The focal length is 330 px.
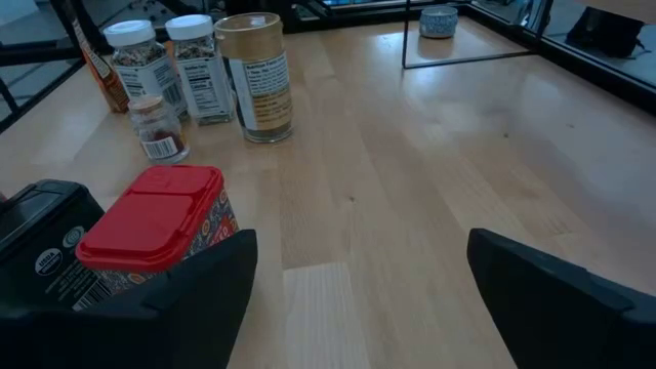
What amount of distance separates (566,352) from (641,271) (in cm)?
20.0

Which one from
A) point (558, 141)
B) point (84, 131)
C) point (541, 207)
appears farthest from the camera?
point (84, 131)

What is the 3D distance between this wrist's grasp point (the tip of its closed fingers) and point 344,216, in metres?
0.145

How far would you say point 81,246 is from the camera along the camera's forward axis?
145 millimetres

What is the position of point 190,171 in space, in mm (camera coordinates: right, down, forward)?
(-77, -7, 178)

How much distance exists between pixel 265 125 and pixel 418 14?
494mm

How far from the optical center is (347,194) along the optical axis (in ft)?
0.898

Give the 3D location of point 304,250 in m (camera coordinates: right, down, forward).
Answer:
(-0.019, 0.045, 0.232)

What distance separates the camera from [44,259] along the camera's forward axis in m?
0.165

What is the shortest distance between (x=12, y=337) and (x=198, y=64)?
35.1cm

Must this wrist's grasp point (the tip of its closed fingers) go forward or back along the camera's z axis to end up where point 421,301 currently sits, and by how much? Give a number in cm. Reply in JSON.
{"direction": "forward", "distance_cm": 8.8}

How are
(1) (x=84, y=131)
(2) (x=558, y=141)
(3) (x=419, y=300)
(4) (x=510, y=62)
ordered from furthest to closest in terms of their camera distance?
(4) (x=510, y=62) → (1) (x=84, y=131) → (2) (x=558, y=141) → (3) (x=419, y=300)

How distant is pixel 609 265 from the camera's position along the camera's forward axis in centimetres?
20.9

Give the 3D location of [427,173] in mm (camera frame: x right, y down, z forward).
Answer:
(83, -10, 288)

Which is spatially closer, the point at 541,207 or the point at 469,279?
the point at 469,279

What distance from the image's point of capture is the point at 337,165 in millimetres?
304

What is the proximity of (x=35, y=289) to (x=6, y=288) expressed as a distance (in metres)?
0.013

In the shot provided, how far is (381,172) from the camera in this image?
29.3 cm

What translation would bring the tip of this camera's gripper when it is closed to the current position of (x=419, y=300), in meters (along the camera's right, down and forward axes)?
(0.041, 0.050, 0.089)

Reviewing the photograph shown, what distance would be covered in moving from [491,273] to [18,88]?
0.675 meters

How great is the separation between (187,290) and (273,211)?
196mm

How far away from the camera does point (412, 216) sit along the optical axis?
0.251 meters

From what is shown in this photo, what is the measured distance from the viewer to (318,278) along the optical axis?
8.40 inches

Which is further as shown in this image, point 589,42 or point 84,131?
point 589,42

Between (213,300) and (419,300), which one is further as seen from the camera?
(419,300)

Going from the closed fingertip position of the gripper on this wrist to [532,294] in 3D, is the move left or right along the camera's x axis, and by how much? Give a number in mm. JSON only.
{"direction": "right", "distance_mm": 36}

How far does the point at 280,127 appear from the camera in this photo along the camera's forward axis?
33.7cm
